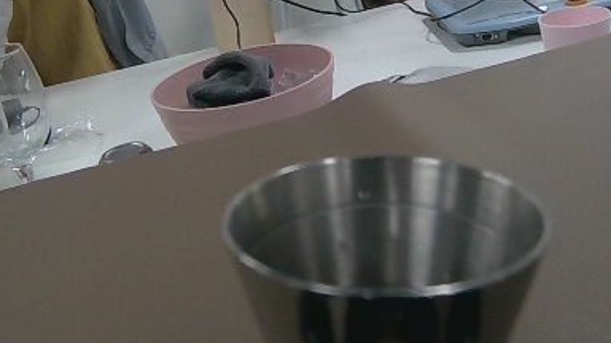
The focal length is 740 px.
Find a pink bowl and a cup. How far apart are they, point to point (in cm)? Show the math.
Pink bowl: pixel (311, 91), depth ≈ 71.5 cm
Cup: pixel (374, 331), depth ≈ 17.3 cm
Gap in the image plane ≈ 4.8 cm
Depth gap = 71.5 − 17.3 = 54.2 cm
Straight-line distance = √(gap in the image plane² + depth gap²) = √(4.8² + 54.2²) = 54.4 cm
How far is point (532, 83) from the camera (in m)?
0.593
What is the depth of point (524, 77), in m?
0.607
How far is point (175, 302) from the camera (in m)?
0.397
